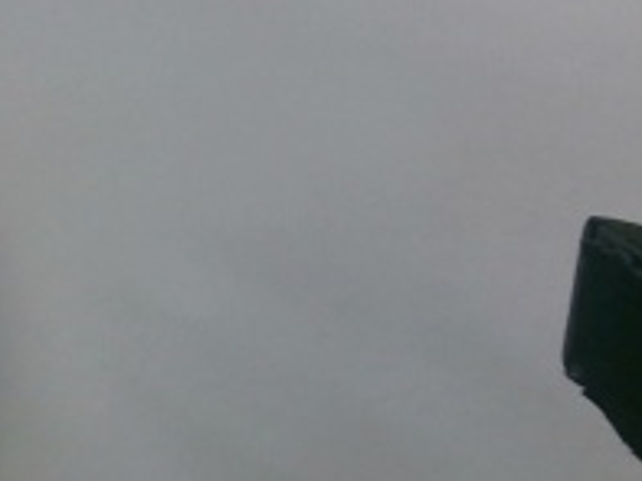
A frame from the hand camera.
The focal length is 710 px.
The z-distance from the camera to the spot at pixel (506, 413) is 18.0cm.
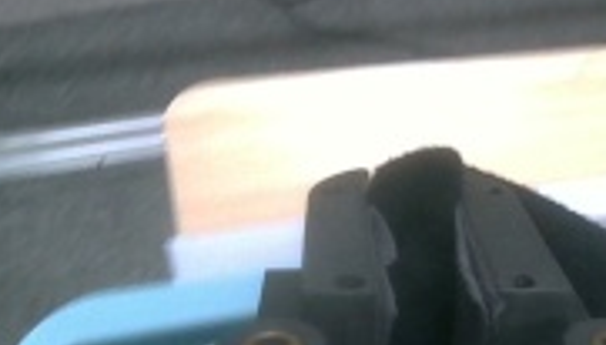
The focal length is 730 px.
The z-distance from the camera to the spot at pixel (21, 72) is 127.7cm.
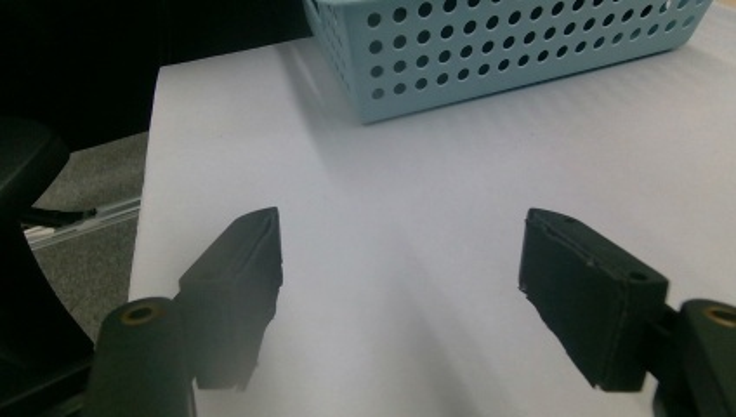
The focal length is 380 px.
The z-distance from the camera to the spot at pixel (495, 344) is 15.7cm.
